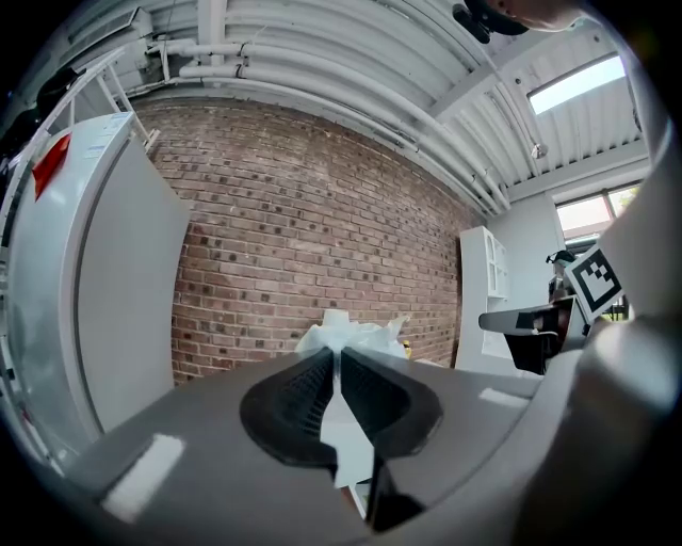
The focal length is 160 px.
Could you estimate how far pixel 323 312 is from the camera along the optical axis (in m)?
0.84

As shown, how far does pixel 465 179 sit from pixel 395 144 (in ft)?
3.21

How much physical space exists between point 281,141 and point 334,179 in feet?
1.42

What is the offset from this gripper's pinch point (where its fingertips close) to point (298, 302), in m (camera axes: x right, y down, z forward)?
(-0.202, 0.107, 0.688)

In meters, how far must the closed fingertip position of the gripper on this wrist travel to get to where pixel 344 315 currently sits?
0.63

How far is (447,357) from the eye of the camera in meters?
1.25

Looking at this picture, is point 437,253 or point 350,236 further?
point 437,253

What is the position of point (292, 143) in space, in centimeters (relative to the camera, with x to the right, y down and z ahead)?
(-29.0, -83.2, 87.1)

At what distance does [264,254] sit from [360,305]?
1.975 ft

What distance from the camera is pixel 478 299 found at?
1157mm

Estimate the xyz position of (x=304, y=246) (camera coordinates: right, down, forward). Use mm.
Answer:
(-174, -127, 839)

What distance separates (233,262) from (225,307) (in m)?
0.22

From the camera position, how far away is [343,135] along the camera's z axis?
104.5cm

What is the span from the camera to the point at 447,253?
136.3cm

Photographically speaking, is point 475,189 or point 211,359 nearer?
point 211,359

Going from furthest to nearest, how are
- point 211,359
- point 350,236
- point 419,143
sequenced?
1. point 419,143
2. point 350,236
3. point 211,359

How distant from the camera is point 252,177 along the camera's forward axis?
0.76m

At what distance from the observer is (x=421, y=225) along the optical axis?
1244mm

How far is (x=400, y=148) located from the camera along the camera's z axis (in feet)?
4.17

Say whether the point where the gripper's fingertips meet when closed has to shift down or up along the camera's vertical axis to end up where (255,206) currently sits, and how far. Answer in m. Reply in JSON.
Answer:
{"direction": "up", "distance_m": 0.390}

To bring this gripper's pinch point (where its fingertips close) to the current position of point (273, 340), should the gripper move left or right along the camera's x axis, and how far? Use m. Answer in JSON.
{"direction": "left", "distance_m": 0.322}

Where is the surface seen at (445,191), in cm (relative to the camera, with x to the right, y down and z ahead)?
(125.1, -91.3, 153.6)

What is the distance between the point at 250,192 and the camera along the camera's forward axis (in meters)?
0.75

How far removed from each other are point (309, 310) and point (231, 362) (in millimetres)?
469

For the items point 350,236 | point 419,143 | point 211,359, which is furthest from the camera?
point 419,143

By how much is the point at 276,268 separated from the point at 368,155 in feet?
3.66

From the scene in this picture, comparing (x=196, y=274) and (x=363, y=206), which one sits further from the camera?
(x=363, y=206)
